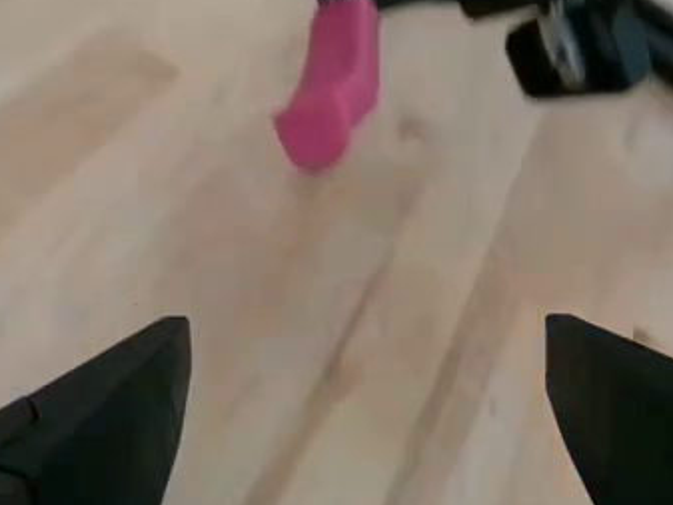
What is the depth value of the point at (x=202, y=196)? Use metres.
about 0.299 metres
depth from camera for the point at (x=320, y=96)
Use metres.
about 0.152 metres
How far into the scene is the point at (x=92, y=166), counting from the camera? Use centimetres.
about 28.4 centimetres
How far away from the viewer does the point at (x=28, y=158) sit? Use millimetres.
about 274 millimetres
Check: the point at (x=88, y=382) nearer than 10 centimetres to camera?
yes
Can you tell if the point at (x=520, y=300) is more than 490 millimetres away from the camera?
no
